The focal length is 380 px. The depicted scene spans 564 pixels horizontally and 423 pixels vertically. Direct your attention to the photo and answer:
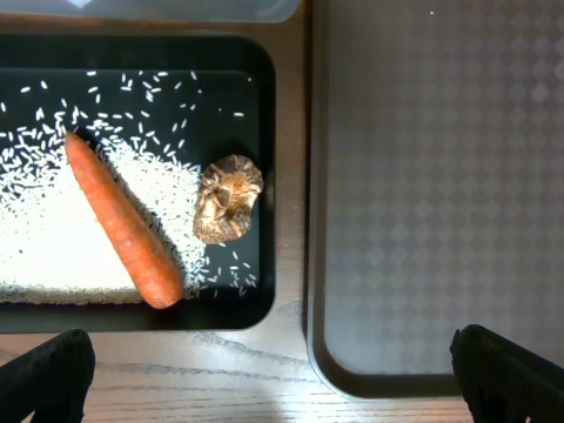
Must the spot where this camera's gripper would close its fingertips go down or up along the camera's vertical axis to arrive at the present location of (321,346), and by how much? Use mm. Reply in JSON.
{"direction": "down", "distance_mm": 68}

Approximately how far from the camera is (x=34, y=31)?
0.856 ft

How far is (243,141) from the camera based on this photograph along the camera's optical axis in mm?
279

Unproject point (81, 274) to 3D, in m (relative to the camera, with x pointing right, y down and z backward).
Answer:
(-0.146, 0.046, -0.274)

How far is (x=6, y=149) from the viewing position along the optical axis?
0.876ft

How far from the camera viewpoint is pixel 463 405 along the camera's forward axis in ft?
0.989

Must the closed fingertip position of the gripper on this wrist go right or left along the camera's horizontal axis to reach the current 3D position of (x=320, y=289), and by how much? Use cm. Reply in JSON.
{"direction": "right", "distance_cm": 3.1}

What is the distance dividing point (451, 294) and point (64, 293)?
0.290 metres

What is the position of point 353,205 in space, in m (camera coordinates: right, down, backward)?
(0.053, -0.005, -0.286)

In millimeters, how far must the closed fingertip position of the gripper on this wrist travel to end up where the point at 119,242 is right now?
189

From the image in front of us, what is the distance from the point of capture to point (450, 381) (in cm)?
29.8

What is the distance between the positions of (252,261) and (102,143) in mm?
137

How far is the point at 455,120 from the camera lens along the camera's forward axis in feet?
0.944

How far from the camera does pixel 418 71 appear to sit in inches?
11.17

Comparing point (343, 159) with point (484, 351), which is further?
point (343, 159)

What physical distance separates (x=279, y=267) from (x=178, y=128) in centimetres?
12.6

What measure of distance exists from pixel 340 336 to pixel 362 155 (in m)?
0.138

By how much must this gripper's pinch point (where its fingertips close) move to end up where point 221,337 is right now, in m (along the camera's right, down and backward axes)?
(-0.043, 0.062, -0.192)

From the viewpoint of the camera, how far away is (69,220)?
0.892 feet

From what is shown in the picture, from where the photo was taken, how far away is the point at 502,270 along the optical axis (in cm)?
29.7

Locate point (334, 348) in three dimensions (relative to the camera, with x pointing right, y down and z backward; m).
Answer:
(0.040, 0.104, -0.291)

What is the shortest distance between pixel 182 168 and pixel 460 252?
0.218m

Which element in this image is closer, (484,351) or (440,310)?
(484,351)

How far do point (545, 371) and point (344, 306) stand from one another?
0.740 ft
